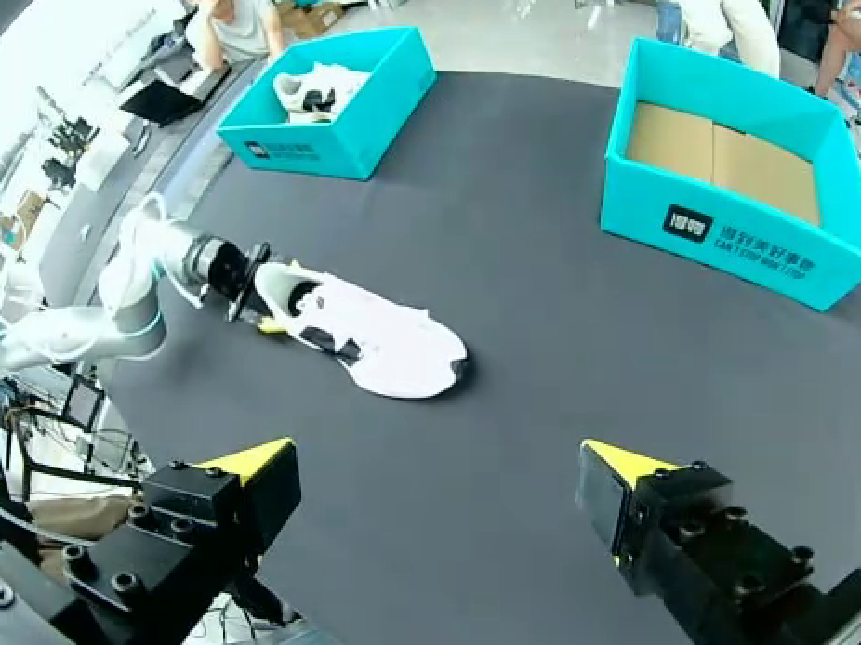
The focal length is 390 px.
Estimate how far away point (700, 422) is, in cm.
36.2
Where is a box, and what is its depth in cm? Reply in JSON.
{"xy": [748, 186], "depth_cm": 43.7}
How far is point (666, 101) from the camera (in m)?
0.519
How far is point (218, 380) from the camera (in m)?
0.580
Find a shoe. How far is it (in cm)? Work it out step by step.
Position in the image: (393, 348)
Endpoints: (343, 367), (371, 292)
Size in the image = √((371 − 343)² + (367 − 292)²) = 80 px
Actual size ≈ 9.8 cm
Distance = focal length × actual size ÷ size in the image = 390 × 9.8 ÷ 80 = 47.8 cm
